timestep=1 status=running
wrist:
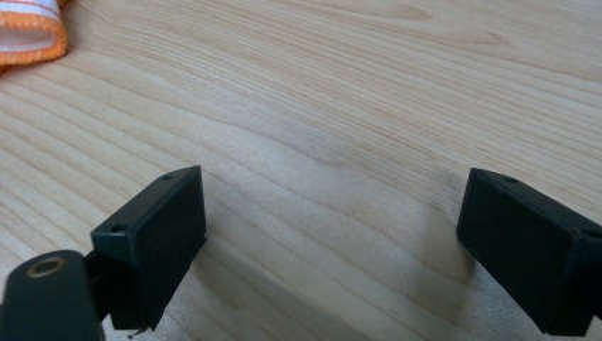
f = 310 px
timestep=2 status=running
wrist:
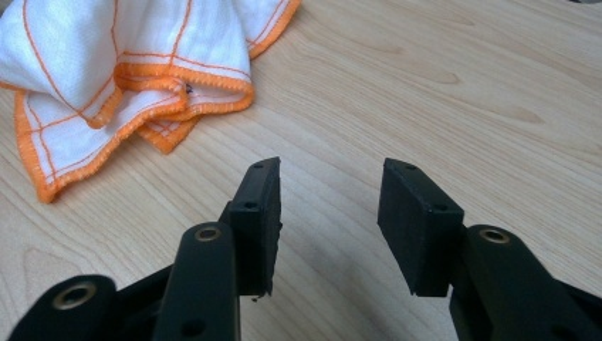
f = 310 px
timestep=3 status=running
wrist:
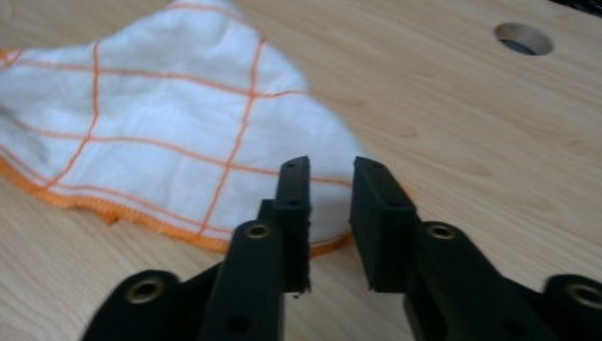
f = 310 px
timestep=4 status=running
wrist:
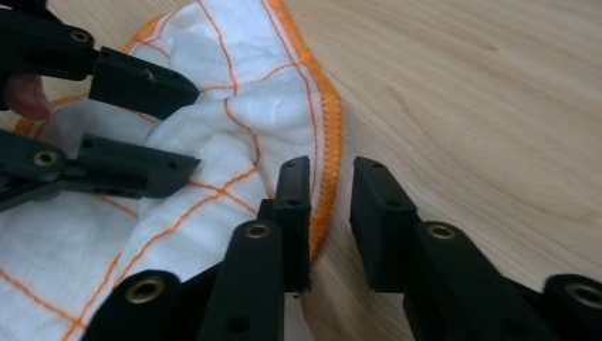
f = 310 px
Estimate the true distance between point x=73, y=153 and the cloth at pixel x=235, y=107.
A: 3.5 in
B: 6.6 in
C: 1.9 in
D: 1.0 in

A

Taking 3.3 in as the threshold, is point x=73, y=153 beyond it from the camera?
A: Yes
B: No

A

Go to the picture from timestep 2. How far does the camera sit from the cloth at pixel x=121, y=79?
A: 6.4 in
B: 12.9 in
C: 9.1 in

A

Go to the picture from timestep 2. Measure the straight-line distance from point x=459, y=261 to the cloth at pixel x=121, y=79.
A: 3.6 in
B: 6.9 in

B

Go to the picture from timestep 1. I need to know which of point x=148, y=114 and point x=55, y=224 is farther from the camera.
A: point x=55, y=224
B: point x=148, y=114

B

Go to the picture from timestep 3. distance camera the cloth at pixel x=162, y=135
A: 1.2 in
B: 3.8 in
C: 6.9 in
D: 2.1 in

C

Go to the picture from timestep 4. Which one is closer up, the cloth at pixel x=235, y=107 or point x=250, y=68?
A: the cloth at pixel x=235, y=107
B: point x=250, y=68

A

